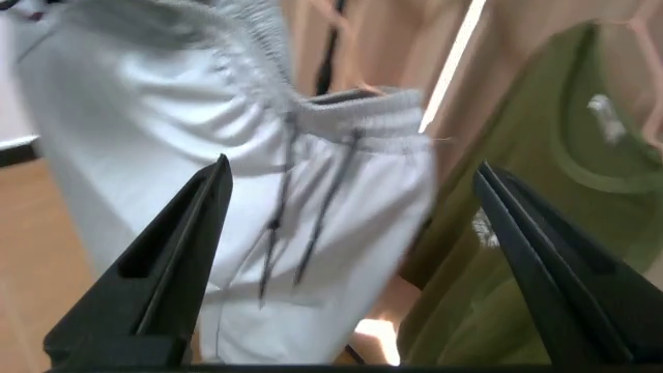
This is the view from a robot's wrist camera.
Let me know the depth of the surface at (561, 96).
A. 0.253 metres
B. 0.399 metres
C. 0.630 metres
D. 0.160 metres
B. 0.399 metres
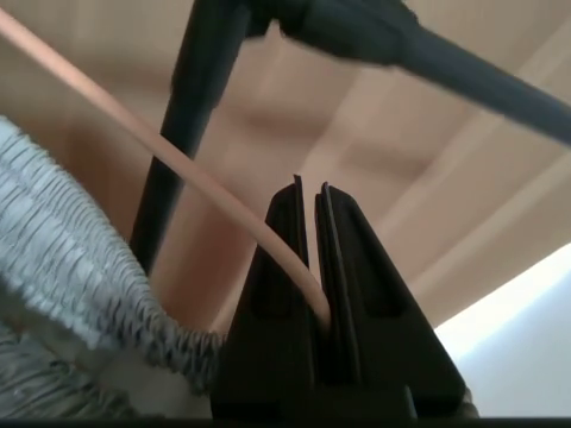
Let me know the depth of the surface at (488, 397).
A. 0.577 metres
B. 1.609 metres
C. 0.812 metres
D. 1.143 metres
C. 0.812 metres
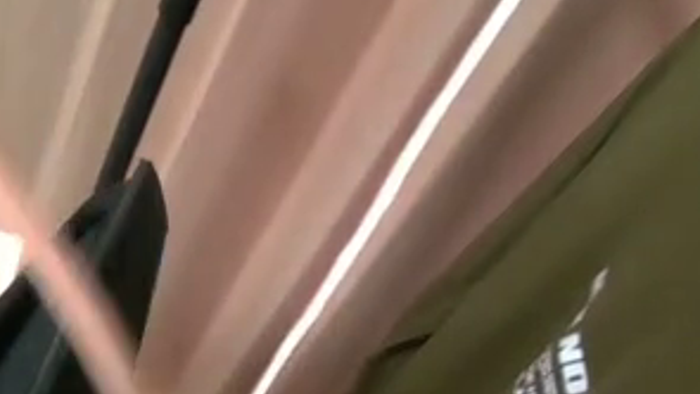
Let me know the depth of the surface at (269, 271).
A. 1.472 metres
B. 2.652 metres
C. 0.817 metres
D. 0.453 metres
C. 0.817 metres
